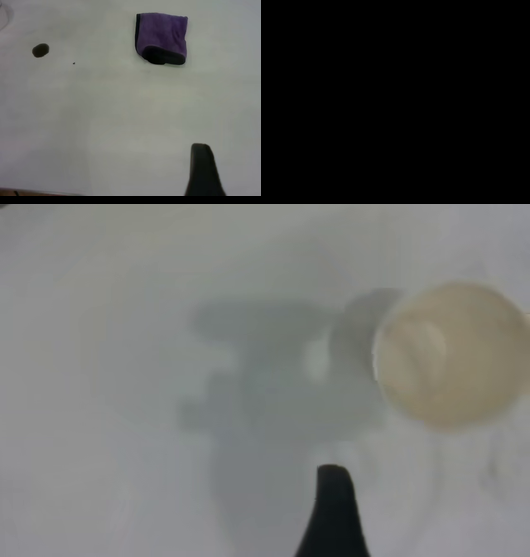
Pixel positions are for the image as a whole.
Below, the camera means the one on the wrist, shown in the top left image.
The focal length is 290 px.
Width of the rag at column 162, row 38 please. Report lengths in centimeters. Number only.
10.0

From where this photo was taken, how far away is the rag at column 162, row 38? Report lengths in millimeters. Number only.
585

